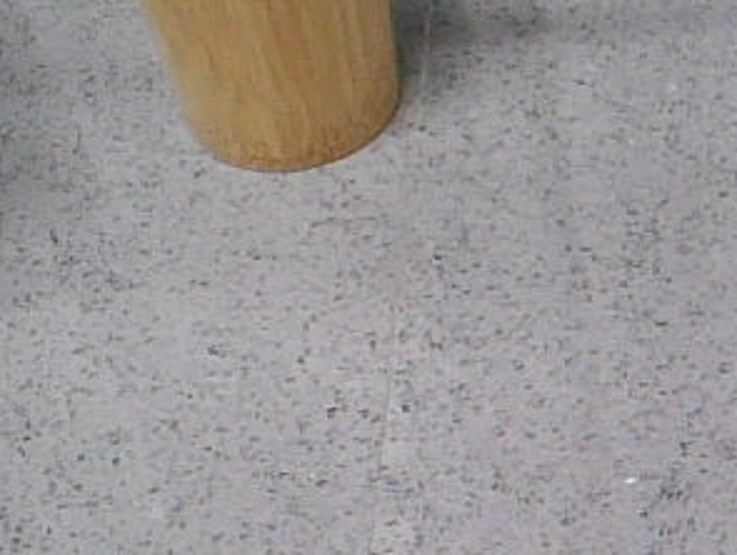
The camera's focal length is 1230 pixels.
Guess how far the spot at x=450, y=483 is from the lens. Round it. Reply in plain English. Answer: Roughly 35 cm.
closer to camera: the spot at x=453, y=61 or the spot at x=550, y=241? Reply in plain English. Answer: The spot at x=550, y=241 is nearer the lens.
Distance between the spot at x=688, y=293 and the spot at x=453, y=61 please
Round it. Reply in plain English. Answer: Close to 14 cm.
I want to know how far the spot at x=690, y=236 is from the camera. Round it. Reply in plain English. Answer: 40 cm from the camera.
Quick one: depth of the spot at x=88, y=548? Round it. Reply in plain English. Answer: 35 cm.
